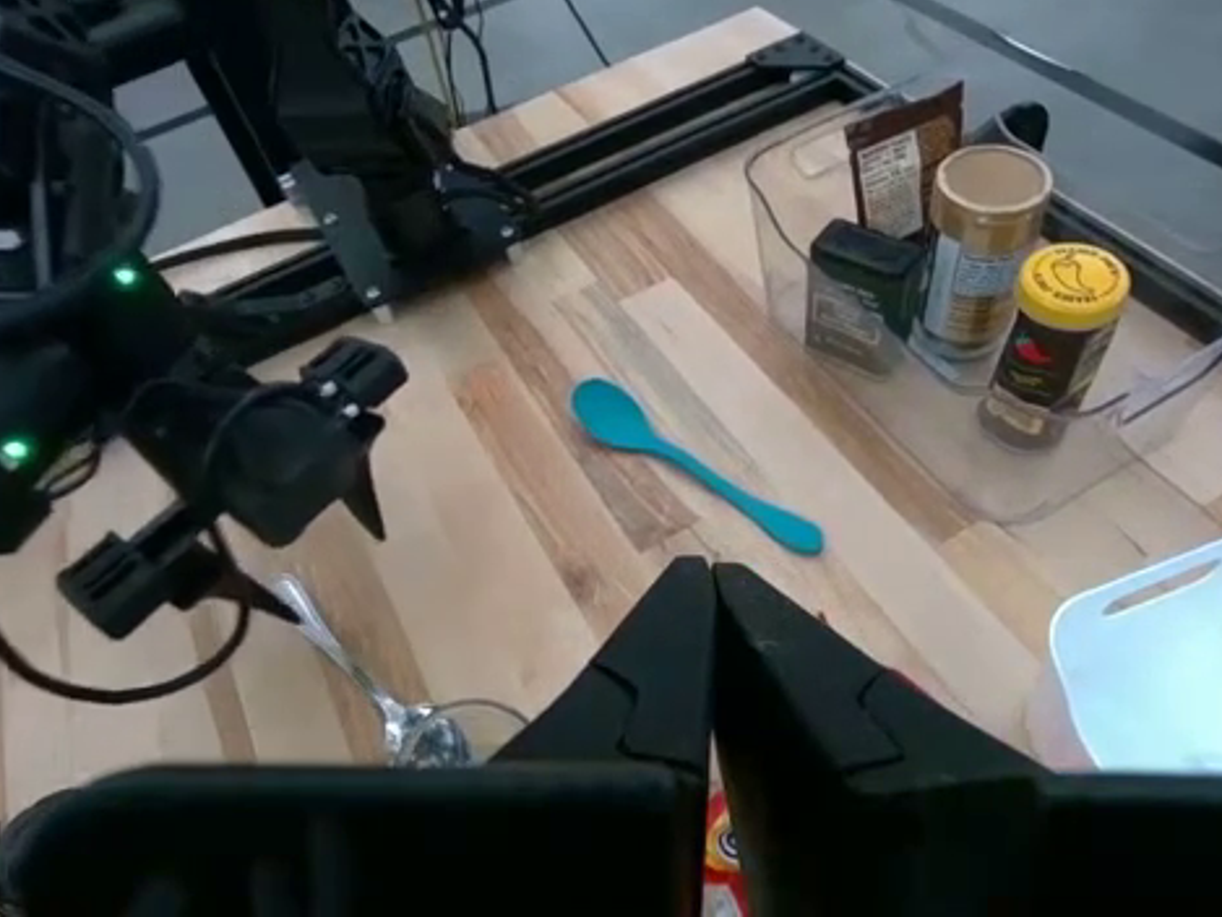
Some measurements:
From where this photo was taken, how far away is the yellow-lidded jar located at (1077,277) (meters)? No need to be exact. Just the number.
0.40
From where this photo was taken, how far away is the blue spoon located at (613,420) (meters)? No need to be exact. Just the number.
0.52
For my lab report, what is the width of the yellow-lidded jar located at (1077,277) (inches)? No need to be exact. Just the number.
2
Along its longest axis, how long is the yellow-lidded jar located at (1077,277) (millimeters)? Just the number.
115
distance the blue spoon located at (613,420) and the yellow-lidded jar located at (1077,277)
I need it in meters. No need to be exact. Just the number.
0.26
